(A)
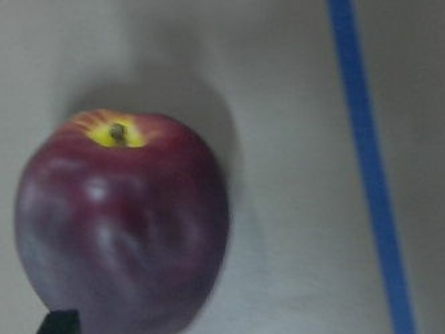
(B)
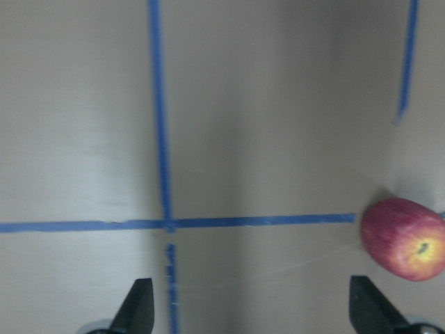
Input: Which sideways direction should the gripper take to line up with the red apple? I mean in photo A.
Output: Left.
